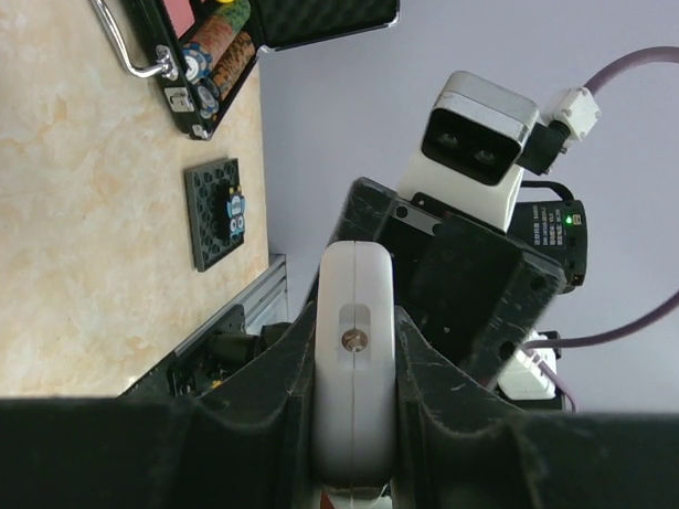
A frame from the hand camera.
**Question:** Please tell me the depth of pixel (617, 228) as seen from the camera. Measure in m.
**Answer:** 0.784 m

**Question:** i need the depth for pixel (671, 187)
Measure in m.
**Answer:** 0.748 m

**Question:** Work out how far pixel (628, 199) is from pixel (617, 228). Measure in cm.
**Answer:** 5.0 cm

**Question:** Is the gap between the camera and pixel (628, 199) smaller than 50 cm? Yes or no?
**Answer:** No

